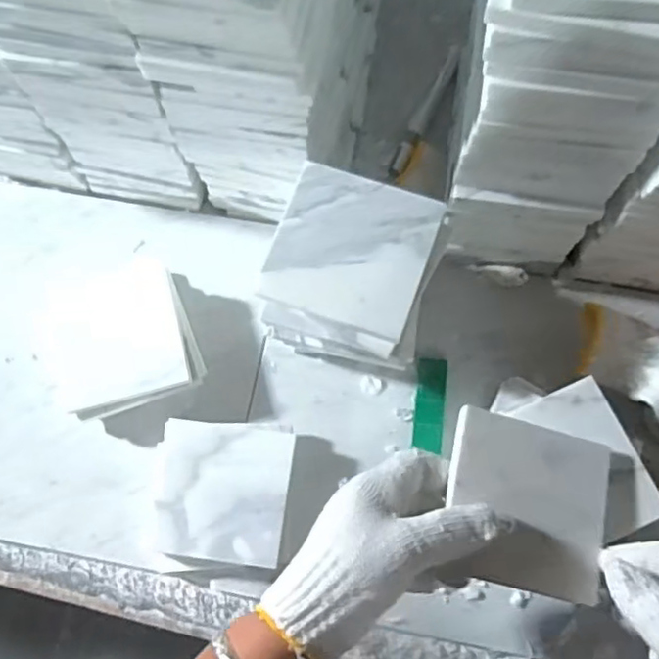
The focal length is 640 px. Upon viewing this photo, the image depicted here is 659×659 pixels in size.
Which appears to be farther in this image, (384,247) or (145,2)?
(384,247)

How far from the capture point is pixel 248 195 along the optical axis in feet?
1.78

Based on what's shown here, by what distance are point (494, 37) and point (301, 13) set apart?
0.11 meters

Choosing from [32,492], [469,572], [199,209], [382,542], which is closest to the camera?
[382,542]

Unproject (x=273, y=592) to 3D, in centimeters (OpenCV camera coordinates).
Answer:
(-3.0, 14.4, 33.7)

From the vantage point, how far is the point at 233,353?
54.2cm

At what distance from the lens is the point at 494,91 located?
1.158 feet

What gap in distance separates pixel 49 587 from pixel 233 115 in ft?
1.29

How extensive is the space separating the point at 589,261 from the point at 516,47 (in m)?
0.23

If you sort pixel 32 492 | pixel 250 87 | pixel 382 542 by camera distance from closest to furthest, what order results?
pixel 382 542, pixel 250 87, pixel 32 492

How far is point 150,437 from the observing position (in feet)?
1.70

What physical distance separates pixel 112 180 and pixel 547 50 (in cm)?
39.0

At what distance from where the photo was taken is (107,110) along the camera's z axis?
0.47 metres

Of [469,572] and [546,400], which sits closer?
[469,572]

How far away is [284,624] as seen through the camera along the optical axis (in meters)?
0.32

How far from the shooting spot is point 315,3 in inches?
15.83

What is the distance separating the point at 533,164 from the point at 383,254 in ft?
0.35

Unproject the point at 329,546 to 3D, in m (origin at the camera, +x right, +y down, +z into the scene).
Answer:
(0.000, 0.119, 0.338)

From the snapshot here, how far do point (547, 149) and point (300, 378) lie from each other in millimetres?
258

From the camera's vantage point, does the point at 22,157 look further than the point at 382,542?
Yes

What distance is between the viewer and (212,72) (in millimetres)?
405

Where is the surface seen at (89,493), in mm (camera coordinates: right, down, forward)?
(-194, 134, 511)

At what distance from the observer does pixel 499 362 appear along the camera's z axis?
1.705 feet
